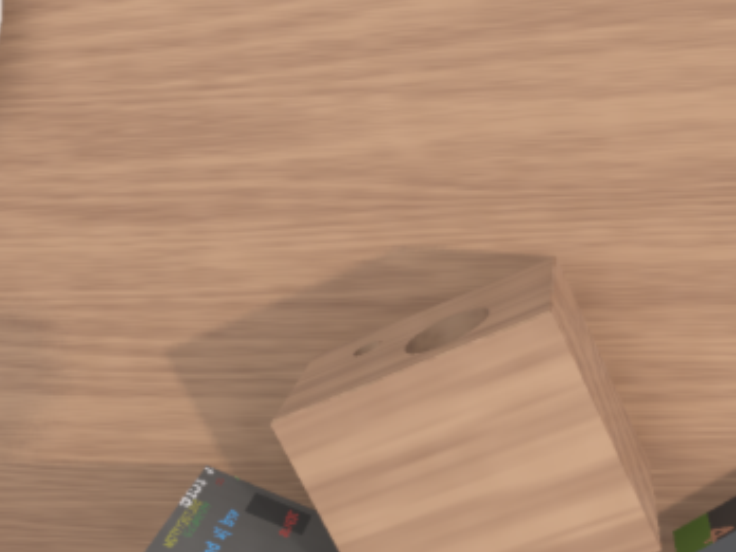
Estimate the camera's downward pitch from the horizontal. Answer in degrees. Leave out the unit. 70
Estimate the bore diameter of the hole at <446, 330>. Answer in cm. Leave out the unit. 2.1
